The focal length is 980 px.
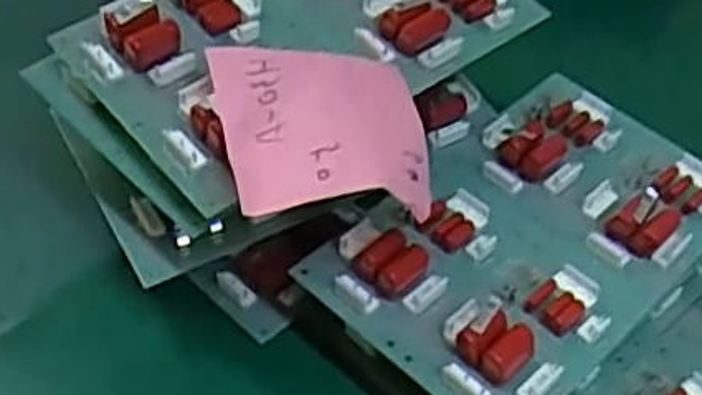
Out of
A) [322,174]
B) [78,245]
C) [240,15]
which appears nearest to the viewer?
[322,174]

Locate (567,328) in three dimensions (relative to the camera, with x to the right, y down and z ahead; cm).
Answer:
(8.8, 5.3, 39.6)

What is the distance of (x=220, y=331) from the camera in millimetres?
442

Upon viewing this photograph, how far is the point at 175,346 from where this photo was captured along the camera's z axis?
1.432ft

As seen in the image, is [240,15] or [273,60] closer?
[273,60]

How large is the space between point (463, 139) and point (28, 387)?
8.93 inches

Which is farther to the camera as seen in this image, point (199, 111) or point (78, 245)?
point (78, 245)

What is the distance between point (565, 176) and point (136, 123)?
0.198 m

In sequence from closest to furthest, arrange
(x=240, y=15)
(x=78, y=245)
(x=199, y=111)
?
(x=199, y=111), (x=240, y=15), (x=78, y=245)

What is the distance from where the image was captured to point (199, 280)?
0.453 meters

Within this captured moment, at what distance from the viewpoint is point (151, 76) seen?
0.406 m

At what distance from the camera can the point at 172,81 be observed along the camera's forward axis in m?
0.405

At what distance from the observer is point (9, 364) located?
43.2 cm

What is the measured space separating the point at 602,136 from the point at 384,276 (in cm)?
14.9

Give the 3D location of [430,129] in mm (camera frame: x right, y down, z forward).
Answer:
(38, -33, 474)

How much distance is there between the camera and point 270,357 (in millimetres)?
436

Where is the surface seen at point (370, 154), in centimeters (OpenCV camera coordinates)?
(0.7, -1.6, 36.6)

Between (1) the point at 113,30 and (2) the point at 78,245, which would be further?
(2) the point at 78,245

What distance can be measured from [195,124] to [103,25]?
6.8cm

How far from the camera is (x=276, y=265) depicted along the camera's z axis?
459 mm

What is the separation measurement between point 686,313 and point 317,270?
0.589 feet

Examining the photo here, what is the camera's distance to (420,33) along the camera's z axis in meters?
0.422

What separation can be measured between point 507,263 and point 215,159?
132mm
